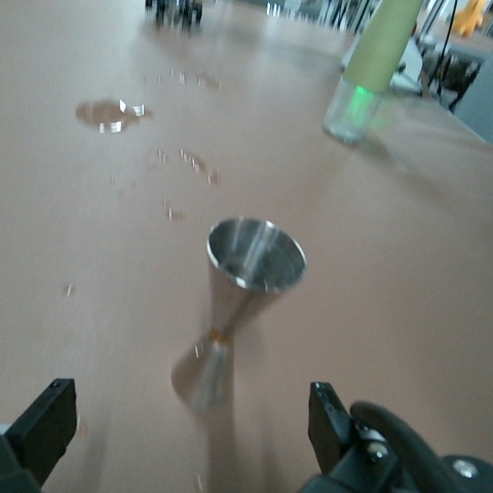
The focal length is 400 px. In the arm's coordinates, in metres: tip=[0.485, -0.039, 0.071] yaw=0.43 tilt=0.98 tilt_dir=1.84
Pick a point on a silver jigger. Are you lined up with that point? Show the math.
Silver jigger: pixel (257, 261)
Going straight down, the gripper lands at: (167, 475)
Gap right in the image: about 0.025 m
Gap up in the image: about 0.061 m
Image right, in the arm's axes = (cos(yaw), sin(yaw)) = (cos(0.43), sin(0.43)) = (0.909, 0.417)
Image up, in the arm's axes = (-sin(yaw), cos(yaw)) = (-0.417, 0.909)
Move = gap right * image right + gap up * image up = 0.025 * (0.909, 0.417) + 0.061 * (-0.417, 0.909) = (-0.003, 0.066) m
New position = tip + move = (0.485, -0.039) + (-0.003, 0.066) = (0.482, 0.027) m
Length of the move = sqrt((-0.003)^2 + 0.066^2) = 0.066 m
Lined up (within 0.02 m)? 0.066 >= 0.02, so no
